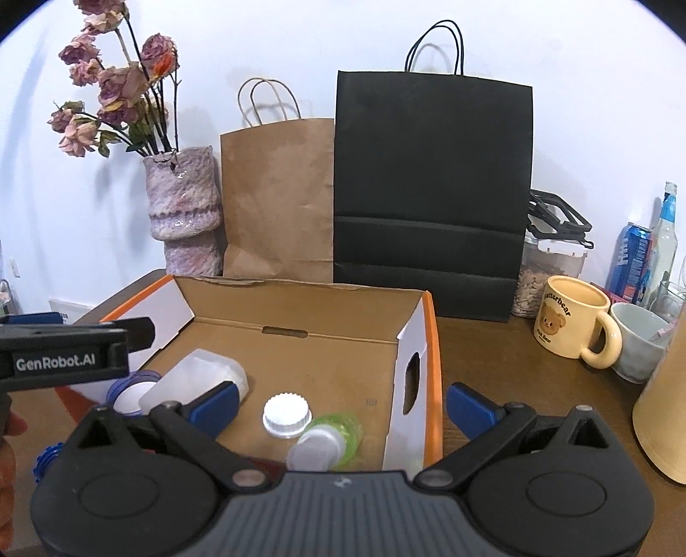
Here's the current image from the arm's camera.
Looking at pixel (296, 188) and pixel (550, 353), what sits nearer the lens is pixel (550, 353).
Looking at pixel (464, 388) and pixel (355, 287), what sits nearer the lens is pixel (464, 388).
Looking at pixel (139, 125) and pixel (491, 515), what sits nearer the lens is pixel (491, 515).
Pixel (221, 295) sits 388 millimeters from the camera.
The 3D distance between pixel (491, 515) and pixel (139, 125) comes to 573 millimeters.
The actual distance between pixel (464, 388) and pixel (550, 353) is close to 306 millimeters.
